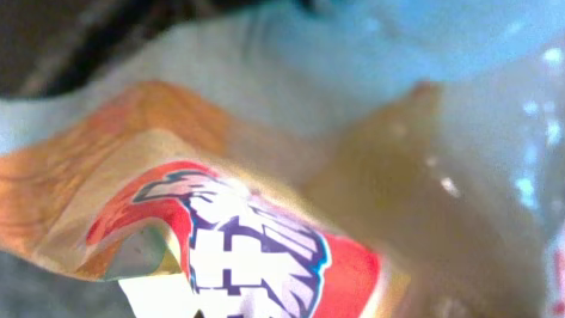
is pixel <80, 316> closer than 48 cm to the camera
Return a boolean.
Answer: True
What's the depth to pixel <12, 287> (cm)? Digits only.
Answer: 32
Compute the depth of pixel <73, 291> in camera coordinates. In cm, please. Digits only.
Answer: 34
